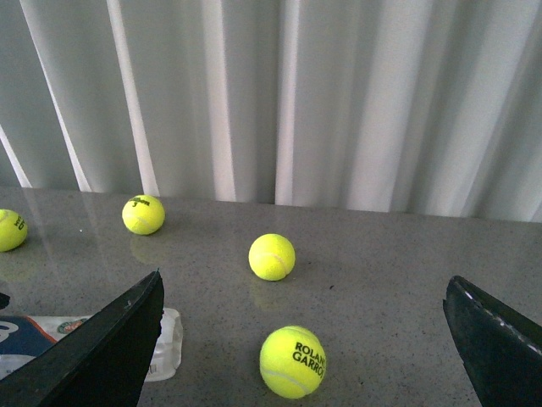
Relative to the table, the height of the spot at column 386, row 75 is 10.1 in.
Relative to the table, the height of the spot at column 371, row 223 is 0.0 in.
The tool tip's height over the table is 10.8 in.
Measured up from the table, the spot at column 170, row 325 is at 2.0 in.
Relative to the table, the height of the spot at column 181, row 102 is 7.5 in.
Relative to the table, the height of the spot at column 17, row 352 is 2.3 in.
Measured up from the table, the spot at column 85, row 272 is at 0.0 in.
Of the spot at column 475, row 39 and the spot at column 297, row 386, the spot at column 475, row 39 is higher.
